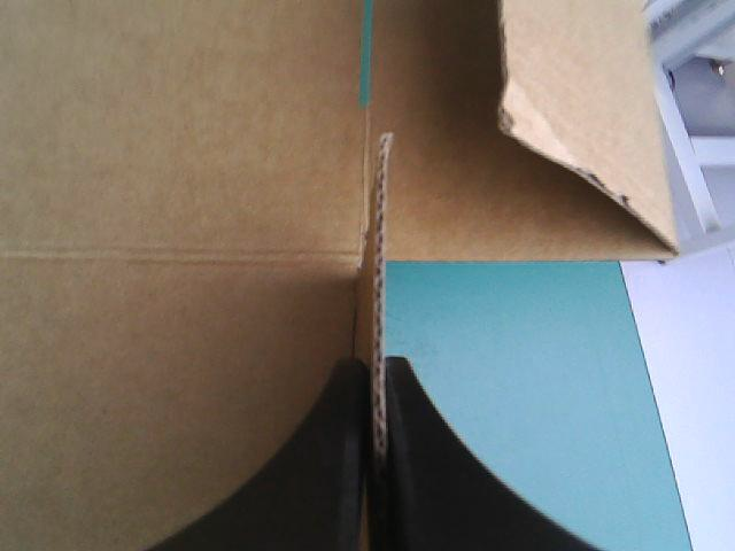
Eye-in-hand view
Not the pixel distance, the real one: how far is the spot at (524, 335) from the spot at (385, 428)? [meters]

0.376

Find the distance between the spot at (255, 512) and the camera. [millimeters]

66

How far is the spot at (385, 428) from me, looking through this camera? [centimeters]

8.9

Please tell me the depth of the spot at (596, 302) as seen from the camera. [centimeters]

49.5

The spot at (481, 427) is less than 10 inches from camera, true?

No

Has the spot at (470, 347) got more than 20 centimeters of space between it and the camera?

Yes

